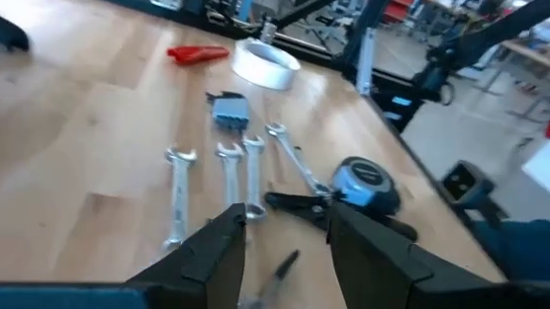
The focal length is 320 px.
Input: Out of the point at (127, 231) and the point at (271, 22), which is closer in?
Output: The point at (127, 231).
Input: Give me the range from the camera to the point at (531, 167).
Output: 127.5 inches.
Input: Give me the range from the camera to the point at (55, 48).
Output: 15.5 inches.
Input: How far away does the point at (342, 127) sit from the point where this was shot?
Output: 19.9 inches.
Input: Compute the depth of the point at (55, 116) in camera coordinates.
Output: 11.5 inches.
Input: Find the distance between the point at (106, 144) and the camera.
Output: 11.3 inches.
Input: I want to know how far the point at (55, 48) is from the point at (55, 116).
Output: 6.2 inches.
